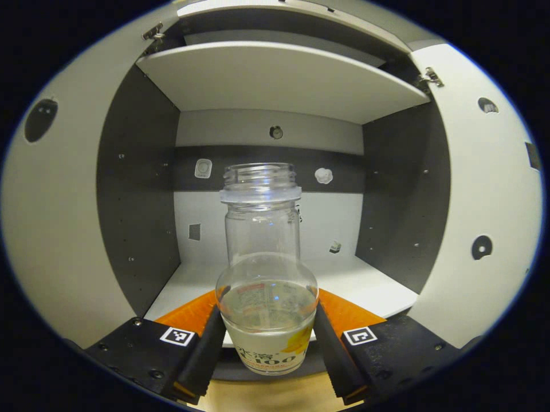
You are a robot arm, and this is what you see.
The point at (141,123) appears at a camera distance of 19.4 centimeters.
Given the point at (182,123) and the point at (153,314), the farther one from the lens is the point at (182,123).
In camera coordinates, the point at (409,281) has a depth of 25.9 centimeters.
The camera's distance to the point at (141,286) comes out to 19.6 centimeters.
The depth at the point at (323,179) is 42.9 centimeters.
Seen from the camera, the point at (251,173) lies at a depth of 8.2 centimeters.
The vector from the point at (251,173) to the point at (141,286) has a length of 27.1 centimeters.
